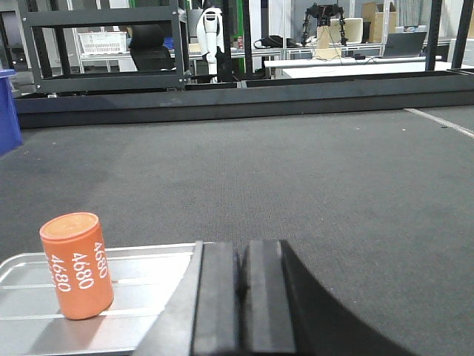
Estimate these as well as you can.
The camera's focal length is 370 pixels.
the capacitor span:
9 cm
d(the capacitor, the tray):
8 cm
